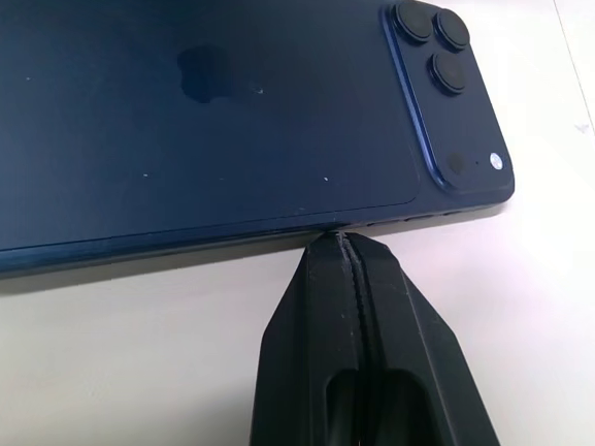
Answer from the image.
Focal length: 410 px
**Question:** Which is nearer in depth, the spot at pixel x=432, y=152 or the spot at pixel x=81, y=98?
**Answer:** spot at pixel x=81, y=98

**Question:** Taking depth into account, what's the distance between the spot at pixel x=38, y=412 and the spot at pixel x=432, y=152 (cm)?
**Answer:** 11.2

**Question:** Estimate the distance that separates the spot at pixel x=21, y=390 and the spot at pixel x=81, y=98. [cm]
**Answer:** 5.7

